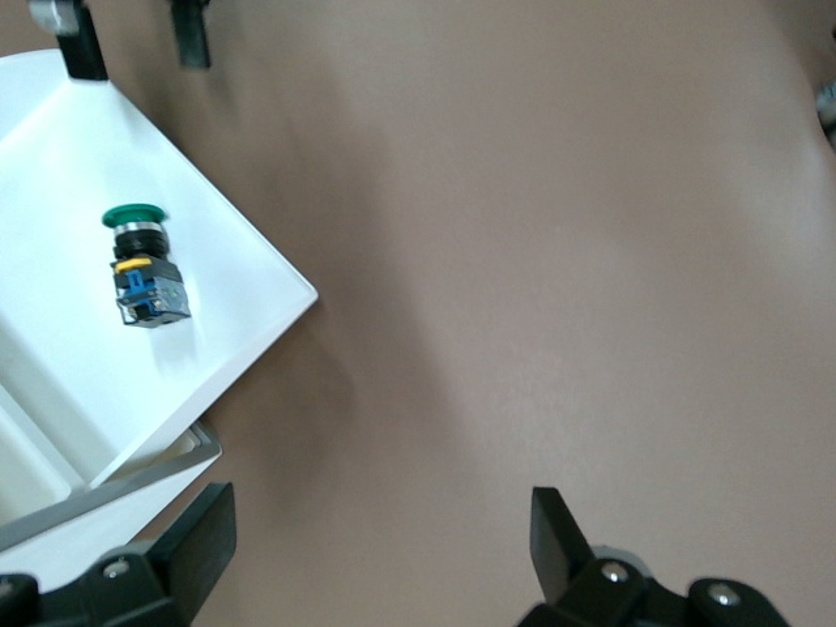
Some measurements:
(1) How long is a straight line from the fingertips to the button at (143, 264)? Roughly is fine.
Solution: That's about 245mm.
(2) How long is a straight line from the fingertips to the drawer at (248, 325)? Roughly is fine.
Solution: That's about 219mm.
